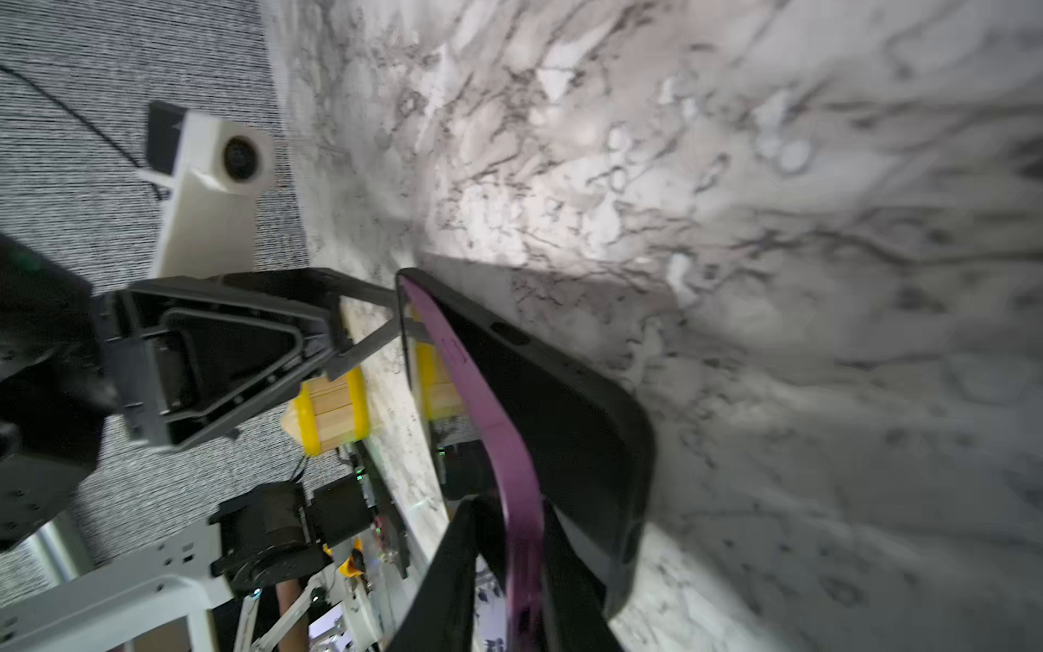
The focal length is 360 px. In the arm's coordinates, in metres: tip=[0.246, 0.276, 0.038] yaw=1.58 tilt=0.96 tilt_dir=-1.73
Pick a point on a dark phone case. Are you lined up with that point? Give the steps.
Dark phone case: at (584, 428)
Going straight down, the gripper lands at: (554, 489)
Offset right in the picture: about 0.007 m
Offset up in the picture: about 0.023 m
Picture right, in the arm's axes = (cos(yaw), sin(yaw)) = (cos(1.58), sin(1.58)) = (-0.009, 1.000)
Picture up, in the arm's axes = (-sin(yaw), cos(yaw)) = (-1.000, -0.009)
Move = offset right * picture right + offset up * picture up = 0.007 * (-0.009, 1.000) + 0.023 * (-1.000, -0.009) = (-0.023, 0.007) m
Goal = tip + move = (0.246, 0.276) + (-0.023, 0.007) = (0.223, 0.283) m
Length of the move = sqrt((-0.023)^2 + 0.007^2) = 0.024 m
Lined up (within 0.02 m)? 0.024 >= 0.02, so no
